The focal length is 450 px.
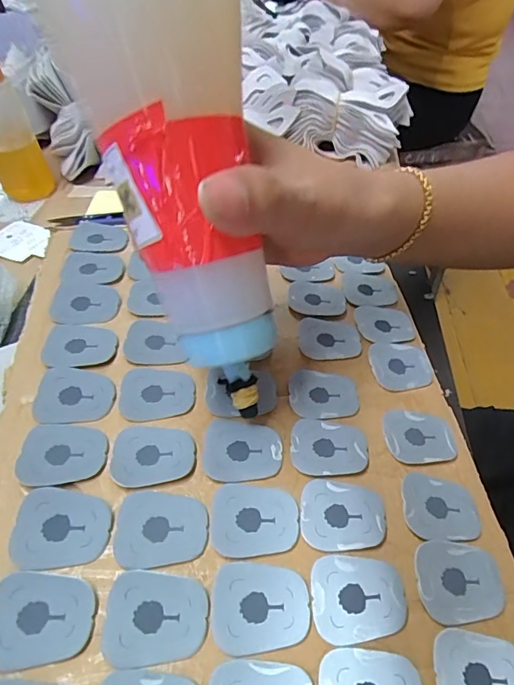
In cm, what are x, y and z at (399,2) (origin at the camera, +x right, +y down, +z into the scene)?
(23.6, -54.4, 83.7)

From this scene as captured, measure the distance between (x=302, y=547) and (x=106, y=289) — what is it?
0.656 ft

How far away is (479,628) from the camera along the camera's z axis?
16.7 centimetres

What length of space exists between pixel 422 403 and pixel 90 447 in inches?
7.19

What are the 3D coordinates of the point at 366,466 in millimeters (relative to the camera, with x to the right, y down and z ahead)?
(55, 63, 217)

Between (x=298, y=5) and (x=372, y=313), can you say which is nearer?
(x=372, y=313)

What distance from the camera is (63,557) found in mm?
176

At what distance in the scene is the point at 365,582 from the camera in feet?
0.575

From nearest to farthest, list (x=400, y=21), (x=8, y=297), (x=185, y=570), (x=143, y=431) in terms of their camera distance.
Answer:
1. (x=185, y=570)
2. (x=143, y=431)
3. (x=8, y=297)
4. (x=400, y=21)

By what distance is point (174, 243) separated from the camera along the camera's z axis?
7.01 inches

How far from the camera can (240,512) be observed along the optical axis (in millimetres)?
194

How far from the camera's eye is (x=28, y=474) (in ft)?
0.656

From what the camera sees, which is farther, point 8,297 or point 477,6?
point 477,6

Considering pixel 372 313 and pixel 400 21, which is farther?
pixel 400 21

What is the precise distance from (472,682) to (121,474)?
0.554 ft

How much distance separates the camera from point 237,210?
16.8cm

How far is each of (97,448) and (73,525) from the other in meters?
0.039

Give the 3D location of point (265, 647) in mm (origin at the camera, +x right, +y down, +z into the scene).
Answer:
(3, 117, 156)

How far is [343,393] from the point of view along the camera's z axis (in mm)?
252

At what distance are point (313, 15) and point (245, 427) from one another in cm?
67.2

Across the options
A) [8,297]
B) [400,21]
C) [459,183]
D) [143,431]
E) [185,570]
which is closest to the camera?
[185,570]

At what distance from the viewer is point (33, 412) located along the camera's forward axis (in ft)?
0.747

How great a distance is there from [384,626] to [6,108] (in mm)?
512
